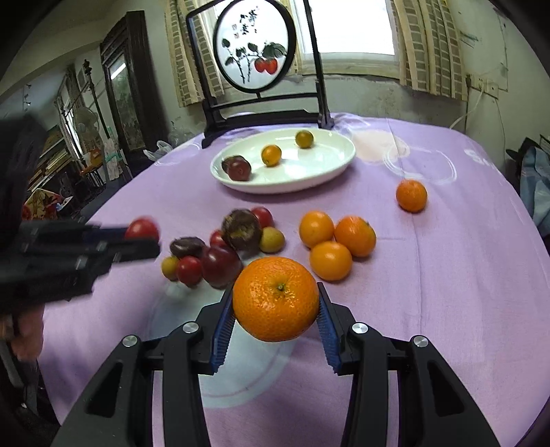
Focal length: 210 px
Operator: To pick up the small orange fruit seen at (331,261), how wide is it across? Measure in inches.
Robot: 1.5
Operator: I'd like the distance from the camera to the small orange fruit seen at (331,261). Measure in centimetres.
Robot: 17.5
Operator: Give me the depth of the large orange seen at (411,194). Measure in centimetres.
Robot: 21.9
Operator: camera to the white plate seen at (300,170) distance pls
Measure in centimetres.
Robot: 33.7
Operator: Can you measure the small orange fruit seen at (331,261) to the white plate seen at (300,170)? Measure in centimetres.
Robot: 20.7
